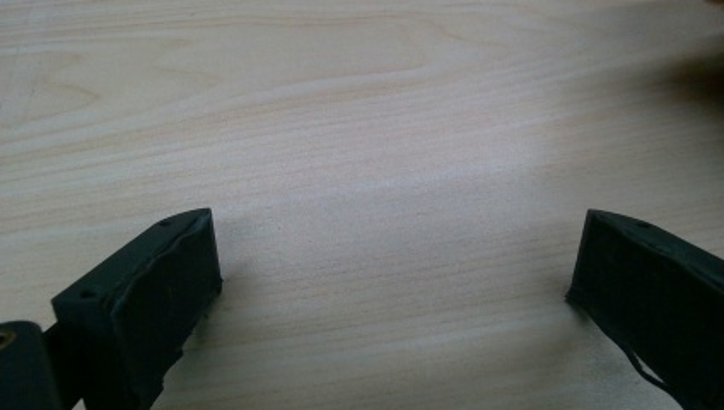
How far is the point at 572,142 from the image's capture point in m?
0.118

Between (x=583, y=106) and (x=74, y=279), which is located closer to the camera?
(x=74, y=279)

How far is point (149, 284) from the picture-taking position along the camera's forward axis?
0.209 feet

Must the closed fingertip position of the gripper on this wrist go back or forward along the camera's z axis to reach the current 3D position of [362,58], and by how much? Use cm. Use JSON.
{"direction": "forward", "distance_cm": 2.1}

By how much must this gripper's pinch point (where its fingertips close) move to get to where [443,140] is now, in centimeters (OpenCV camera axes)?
(1.6, -2.8, 0.5)

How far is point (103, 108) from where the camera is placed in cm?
12.6

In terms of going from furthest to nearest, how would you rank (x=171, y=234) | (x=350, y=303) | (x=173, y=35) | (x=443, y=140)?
(x=173, y=35) → (x=443, y=140) → (x=350, y=303) → (x=171, y=234)

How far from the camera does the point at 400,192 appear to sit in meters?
0.111

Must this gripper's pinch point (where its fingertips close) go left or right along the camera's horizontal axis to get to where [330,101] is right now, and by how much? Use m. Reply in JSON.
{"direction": "left", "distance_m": 0.020}

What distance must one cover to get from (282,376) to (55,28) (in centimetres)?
15.9

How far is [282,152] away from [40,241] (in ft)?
0.240

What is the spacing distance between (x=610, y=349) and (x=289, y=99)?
4.64 inches

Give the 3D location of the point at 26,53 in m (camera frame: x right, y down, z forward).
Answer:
(-0.125, -0.056, 0.137)

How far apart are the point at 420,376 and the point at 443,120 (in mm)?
78

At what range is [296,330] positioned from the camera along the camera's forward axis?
0.309ft

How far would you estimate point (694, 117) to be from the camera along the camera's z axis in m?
0.122

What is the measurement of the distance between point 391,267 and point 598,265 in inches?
1.90

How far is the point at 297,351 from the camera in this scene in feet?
0.302

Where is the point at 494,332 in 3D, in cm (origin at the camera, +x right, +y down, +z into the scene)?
(3.3, 3.2, 9.4)

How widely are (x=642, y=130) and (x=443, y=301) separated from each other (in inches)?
3.50

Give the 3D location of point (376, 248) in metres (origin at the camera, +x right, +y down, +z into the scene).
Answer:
(0.004, 0.012, 0.103)

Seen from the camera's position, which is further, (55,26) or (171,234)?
(55,26)

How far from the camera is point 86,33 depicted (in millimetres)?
142

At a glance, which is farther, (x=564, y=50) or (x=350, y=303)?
(x=564, y=50)

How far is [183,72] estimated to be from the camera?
0.132 m

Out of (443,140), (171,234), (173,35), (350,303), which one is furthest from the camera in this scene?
(173,35)

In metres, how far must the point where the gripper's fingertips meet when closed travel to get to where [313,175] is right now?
0.030
